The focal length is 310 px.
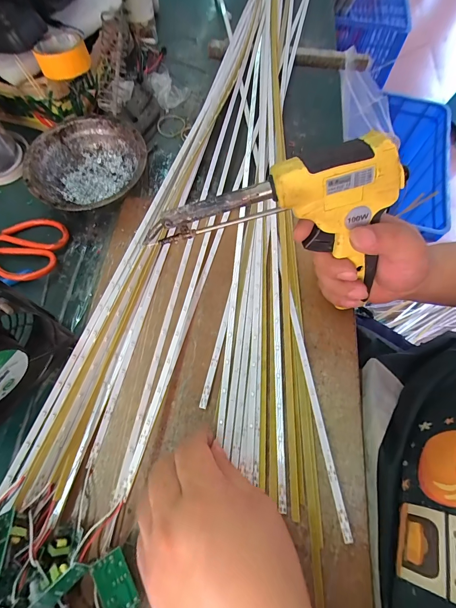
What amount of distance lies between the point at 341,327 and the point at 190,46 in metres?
0.478

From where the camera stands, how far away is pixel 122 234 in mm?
338

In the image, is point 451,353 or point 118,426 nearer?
point 118,426

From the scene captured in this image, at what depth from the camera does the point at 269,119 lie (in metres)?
0.389

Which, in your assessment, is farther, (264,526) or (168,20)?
(168,20)

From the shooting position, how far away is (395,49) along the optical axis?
1452 mm

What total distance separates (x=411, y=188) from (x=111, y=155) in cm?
127.0

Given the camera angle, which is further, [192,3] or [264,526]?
[192,3]

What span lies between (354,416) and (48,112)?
1.546 ft

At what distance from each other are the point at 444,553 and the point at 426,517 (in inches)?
0.75

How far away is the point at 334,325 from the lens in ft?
1.018

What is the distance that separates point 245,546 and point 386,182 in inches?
9.33

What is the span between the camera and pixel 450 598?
18.7cm

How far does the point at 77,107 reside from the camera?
0.369 m

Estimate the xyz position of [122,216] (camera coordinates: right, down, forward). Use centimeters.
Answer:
(-12.0, -10.0, 34.8)

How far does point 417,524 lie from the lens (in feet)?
0.699

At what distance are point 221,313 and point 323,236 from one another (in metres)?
0.121

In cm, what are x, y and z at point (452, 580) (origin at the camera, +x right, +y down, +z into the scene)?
(13.1, 16.1, 19.0)

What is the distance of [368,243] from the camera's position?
0.227 m

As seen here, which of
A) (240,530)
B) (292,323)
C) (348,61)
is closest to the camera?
(240,530)

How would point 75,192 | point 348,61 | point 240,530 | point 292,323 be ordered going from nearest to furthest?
point 240,530, point 292,323, point 75,192, point 348,61

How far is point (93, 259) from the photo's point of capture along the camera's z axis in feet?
1.081

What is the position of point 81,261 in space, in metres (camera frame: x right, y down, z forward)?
(-0.156, -0.045, 0.329)
